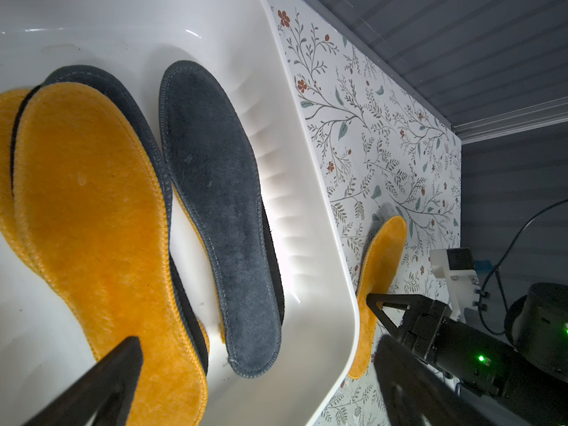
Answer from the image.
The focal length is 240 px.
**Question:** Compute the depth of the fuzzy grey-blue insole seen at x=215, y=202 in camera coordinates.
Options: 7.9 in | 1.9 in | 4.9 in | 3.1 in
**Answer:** 7.9 in

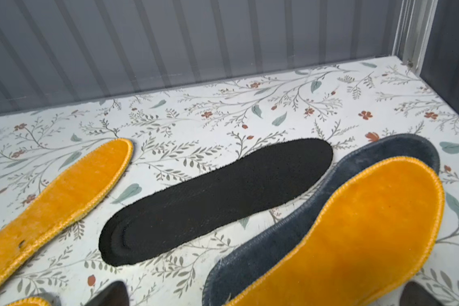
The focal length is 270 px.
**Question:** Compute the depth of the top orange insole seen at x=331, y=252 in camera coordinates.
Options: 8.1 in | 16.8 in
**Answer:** 8.1 in

